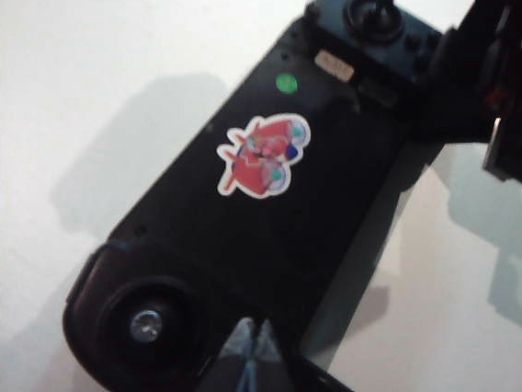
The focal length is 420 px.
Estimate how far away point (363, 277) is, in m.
0.198
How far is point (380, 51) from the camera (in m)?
0.202
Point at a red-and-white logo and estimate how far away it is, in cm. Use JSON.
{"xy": [262, 155], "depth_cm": 17.9}
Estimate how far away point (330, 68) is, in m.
0.206
